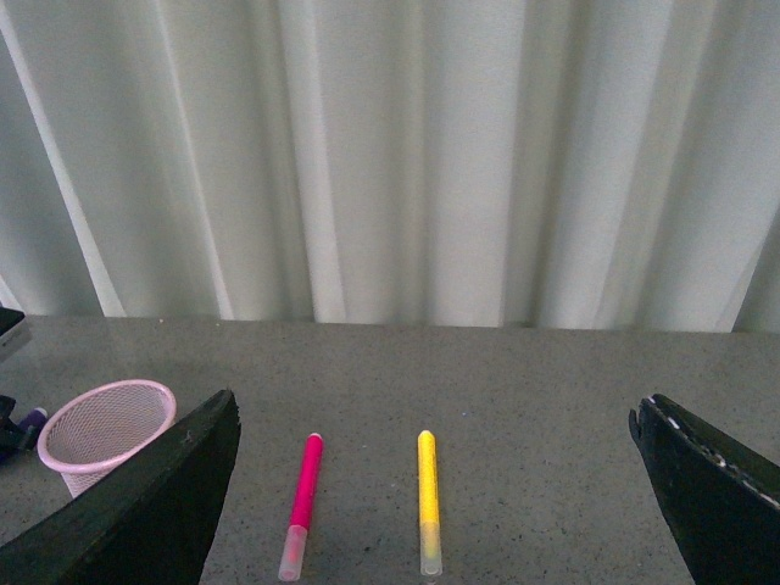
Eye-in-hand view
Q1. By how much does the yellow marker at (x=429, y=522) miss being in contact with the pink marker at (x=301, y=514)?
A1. roughly 86 mm

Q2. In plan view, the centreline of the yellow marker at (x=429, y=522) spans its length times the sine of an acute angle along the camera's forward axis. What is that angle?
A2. roughly 88°

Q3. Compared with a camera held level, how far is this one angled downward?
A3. roughly 29°

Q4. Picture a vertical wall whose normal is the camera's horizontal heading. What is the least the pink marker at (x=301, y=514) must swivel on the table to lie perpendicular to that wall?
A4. roughly 2°

